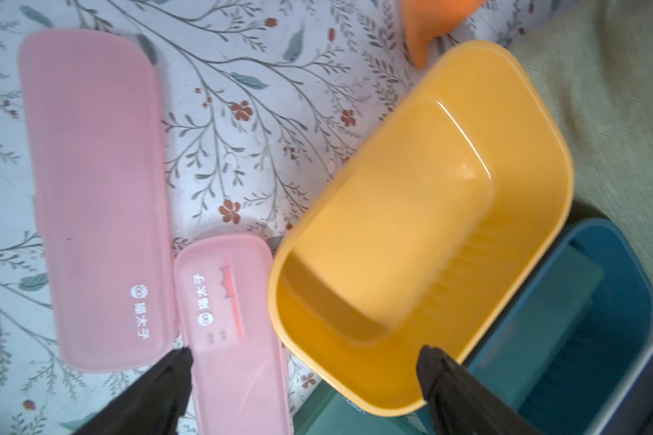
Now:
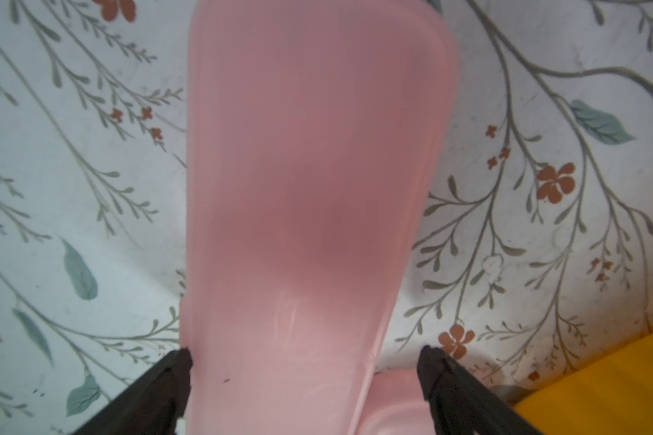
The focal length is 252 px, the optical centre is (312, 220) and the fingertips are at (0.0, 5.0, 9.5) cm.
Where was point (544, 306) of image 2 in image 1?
[271, 179]
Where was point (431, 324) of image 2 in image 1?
[210, 202]
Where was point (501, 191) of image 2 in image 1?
[216, 118]
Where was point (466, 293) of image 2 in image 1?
[223, 178]
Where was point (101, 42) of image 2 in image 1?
out of view
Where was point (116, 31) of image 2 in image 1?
out of view
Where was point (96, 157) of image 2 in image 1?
out of view
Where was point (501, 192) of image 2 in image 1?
[217, 119]
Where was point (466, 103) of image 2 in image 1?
[179, 79]
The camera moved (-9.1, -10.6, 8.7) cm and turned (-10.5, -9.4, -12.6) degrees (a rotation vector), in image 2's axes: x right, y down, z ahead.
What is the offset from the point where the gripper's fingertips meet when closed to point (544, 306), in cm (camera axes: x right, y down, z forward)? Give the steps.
Same point in image 1: (271, 179)
Lens distortion: small
Without the rotation = (271, 179) rotated by (10.5, 9.4, 12.6) degrees = (327, 127)
Shift in x = 327 - 544 = -217 px
Pixels from centre = 327 - 312 = 15 px
Depth = (focal length × move right - pixels from centre × move ahead) / shift = (252 × (-9.1) - 15 × 8.7) / (-217) = (-2293.2 - 130.5) / (-217) = -2423.7 / (-217) = 11.2 cm
Right of the camera ≈ 10.4 cm
Down from the camera ≈ 3.6 cm
From the fingertips = (right, down, depth) - fingertips = (10.4, 3.6, 11.2) - (0.0, 5.0, 9.5) = (10.4, -1.4, 1.7) cm
Between the fingers? no
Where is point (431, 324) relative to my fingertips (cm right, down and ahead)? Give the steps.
Same point in image 1: (210, 202)
Lens distortion: small
Without the rotation = (210, 202) rotated by (10.5, 9.4, 12.6) degrees = (264, 139)
Shift in y = 139 - 324 = -185 px
Pixels from centre = 139 - 220 = -81 px
Depth = (focal length × move down - pixels from centre × move ahead) / shift = (252 × (-10.6) - (-81) × 8.7) / (-185) = (-2671.2 - (-704.7)) / (-185) = -1966.5 / (-185) = 10.6 cm
Right of the camera ≈ 5.0 cm
Down from the camera ≈ 4.1 cm
From the fingertips = (right, down, depth) - fingertips = (5.0, 4.1, 10.6) - (0.0, 5.0, 9.5) = (5.0, -0.9, 1.1) cm
Between the fingers? no
